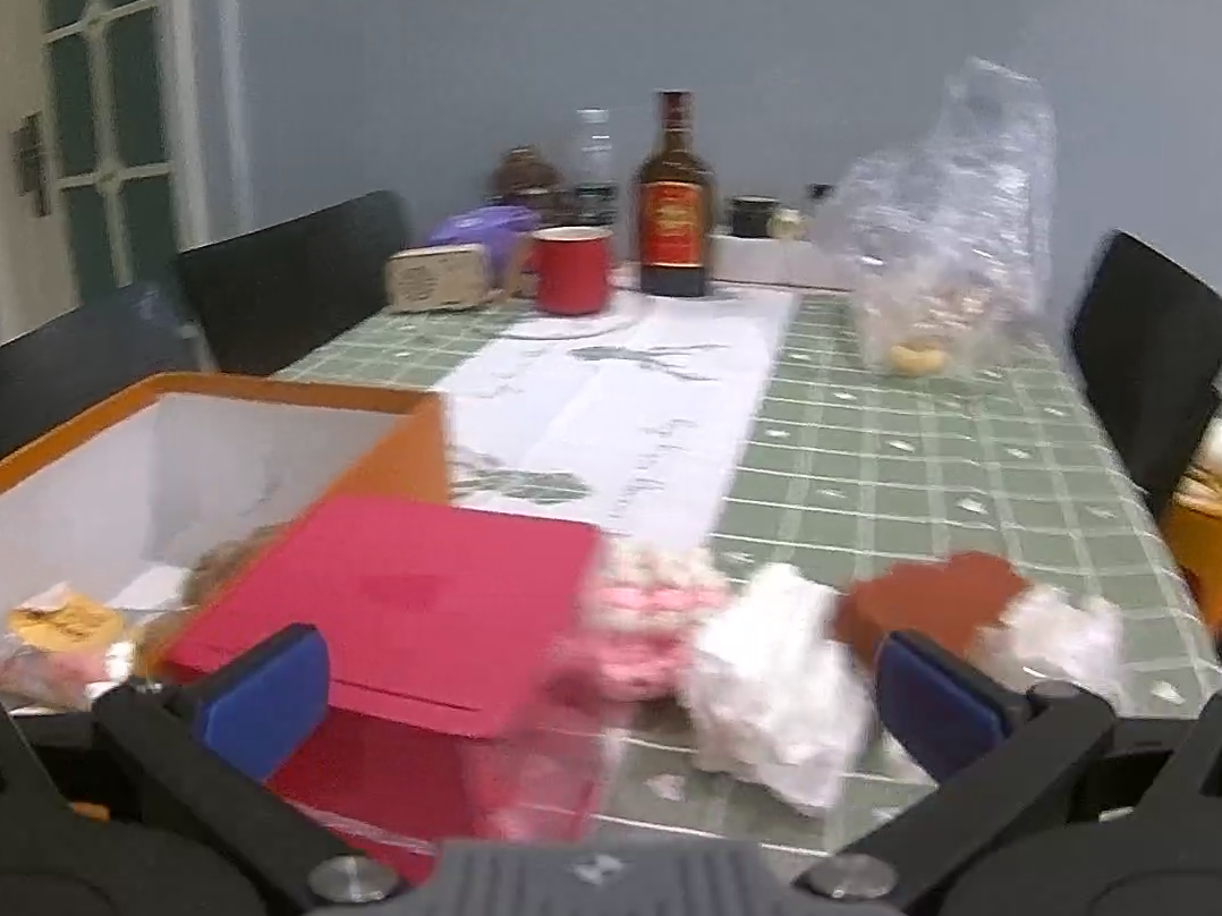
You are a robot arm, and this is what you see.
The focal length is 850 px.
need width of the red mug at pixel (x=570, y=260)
8.4 centimetres
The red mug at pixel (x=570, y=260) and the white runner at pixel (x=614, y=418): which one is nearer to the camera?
The white runner
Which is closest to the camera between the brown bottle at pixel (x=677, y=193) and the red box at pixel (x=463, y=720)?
The red box
